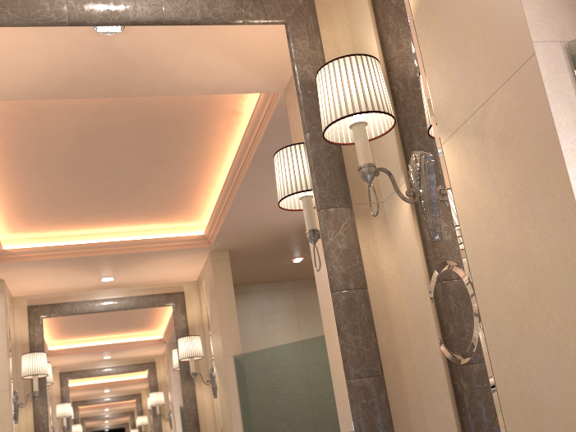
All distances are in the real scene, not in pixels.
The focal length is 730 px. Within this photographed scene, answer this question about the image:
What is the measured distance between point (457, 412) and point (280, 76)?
3.25ft

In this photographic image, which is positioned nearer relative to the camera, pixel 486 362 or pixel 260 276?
pixel 486 362

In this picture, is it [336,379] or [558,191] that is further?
[336,379]

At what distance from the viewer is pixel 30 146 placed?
1.78 meters

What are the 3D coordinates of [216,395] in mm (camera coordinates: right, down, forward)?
(-167, 420, 1683)

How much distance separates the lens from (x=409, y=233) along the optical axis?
6.02 ft

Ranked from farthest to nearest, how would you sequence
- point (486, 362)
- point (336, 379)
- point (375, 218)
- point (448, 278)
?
point (375, 218) > point (336, 379) > point (448, 278) > point (486, 362)

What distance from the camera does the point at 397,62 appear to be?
1832 mm

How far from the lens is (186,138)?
74.3 inches

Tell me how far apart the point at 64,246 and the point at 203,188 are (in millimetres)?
373

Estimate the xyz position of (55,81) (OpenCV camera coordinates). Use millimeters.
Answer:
(-594, -343, 1854)

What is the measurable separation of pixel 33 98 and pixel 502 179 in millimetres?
1149

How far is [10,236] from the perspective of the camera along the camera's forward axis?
1.70 m

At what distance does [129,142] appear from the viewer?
1.85 meters

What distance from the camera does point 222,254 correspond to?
1.80 metres

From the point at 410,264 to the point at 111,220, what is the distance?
75 cm

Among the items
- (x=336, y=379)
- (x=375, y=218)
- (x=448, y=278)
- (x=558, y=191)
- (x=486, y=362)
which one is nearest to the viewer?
(x=558, y=191)

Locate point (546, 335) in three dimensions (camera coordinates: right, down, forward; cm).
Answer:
(46, 21, 131)

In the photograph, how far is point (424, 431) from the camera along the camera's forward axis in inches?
70.5

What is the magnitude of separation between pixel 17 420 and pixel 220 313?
1.70 ft

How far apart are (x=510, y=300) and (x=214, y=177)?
2.65 feet

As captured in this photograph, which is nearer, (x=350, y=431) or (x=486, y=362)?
(x=486, y=362)

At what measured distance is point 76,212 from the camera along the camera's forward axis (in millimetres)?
1752
